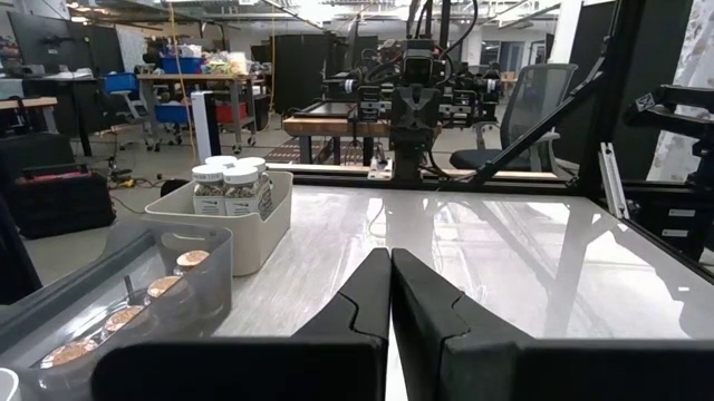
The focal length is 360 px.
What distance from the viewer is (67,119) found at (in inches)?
145.33

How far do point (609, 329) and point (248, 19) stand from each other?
17.555 feet

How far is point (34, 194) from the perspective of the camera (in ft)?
7.882

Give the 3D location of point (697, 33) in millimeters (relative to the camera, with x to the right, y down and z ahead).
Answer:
(2182, -1094, 2312)

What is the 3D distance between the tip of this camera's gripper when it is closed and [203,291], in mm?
278

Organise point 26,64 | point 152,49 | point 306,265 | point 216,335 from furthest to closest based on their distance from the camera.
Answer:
point 152,49
point 26,64
point 306,265
point 216,335

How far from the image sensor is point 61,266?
210.3 centimetres

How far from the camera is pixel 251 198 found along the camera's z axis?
47.2 centimetres

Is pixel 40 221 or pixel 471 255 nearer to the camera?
pixel 471 255

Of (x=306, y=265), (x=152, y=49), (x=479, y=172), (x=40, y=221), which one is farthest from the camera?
(x=152, y=49)

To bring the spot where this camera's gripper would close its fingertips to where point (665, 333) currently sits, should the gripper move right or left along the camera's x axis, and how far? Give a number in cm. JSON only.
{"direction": "right", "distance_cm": 28.1}

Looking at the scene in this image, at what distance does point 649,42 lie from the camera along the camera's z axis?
8.937 feet

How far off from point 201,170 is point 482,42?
4.371 meters

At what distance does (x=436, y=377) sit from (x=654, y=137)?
141.57 inches

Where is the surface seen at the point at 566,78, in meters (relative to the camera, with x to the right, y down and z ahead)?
(1.132, -0.685, 1.961)

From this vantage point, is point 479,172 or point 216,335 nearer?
point 216,335

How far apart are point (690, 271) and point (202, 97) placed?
2.958 metres

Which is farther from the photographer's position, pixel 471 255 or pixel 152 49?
pixel 152 49

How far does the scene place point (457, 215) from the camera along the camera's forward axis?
0.617 m

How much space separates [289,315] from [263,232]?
0.125m

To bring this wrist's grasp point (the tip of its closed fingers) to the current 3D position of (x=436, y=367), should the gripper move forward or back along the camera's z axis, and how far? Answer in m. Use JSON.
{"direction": "back", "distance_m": 0.045}

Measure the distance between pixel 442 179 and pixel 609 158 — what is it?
0.305m

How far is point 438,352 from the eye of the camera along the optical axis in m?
0.063

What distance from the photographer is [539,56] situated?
4040 mm

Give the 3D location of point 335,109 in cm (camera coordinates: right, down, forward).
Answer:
(-14.5, -56.4, 217.2)

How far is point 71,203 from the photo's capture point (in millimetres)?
2527

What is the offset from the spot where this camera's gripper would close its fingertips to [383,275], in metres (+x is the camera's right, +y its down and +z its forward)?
(-0.005, -0.002, -0.025)
